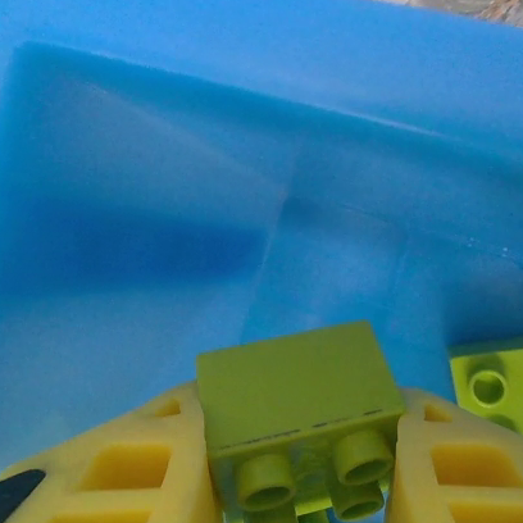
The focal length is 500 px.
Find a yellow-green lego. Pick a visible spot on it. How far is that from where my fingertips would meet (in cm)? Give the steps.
Where the fingertips would meet: at (301, 422), depth ≈ 9.3 cm
Yellow-green lego: at (304, 408), depth ≈ 7.5 cm
Ahead = object depth − fingertip depth = 7.5 − 9.3 = -1.8 cm
Right of the fingertips ≈ 0.0 cm
Down from the fingertips ≈ -0.9 cm
Distance = √(ahead² + right² + down²) = √((-1.8)² + 0.0² + (-0.9)²) = 2.0 cm
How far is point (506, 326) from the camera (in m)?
0.142
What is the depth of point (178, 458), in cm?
6.7
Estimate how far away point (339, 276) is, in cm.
15.4
